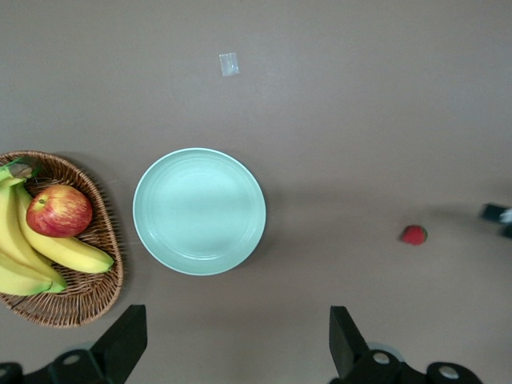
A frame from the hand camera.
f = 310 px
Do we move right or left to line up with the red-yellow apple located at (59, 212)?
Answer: Left, judging by the image.
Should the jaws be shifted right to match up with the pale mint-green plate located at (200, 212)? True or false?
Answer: false
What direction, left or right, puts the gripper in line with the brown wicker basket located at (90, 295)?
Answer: For the brown wicker basket located at (90, 295), it's left.
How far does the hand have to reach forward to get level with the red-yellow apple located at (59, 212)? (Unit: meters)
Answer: That'd be 0.245 m.
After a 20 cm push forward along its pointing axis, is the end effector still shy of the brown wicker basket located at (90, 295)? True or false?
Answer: true
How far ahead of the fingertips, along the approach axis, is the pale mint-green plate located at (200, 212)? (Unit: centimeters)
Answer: 32.1 cm in the pointing direction.
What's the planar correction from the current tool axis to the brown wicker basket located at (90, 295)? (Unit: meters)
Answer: In the end effector's frame, pointing the fingers straight at the brown wicker basket located at (90, 295) calls for a shift of 0.264 m to the left and 0.129 m down.
